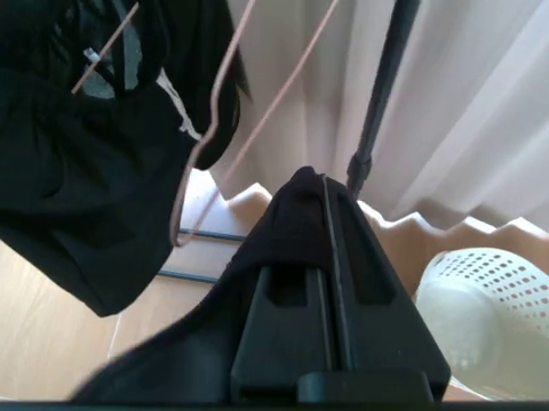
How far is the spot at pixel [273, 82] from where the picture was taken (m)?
0.796 m, roughly.
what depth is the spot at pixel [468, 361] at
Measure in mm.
It's roughly 1088 mm from the lens.
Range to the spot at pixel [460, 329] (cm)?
I'd estimate 112.9 cm.
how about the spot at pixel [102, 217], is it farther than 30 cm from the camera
yes
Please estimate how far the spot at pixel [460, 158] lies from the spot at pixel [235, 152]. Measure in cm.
roughly 60.8 cm
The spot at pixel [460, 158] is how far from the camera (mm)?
Maybe 919 mm.
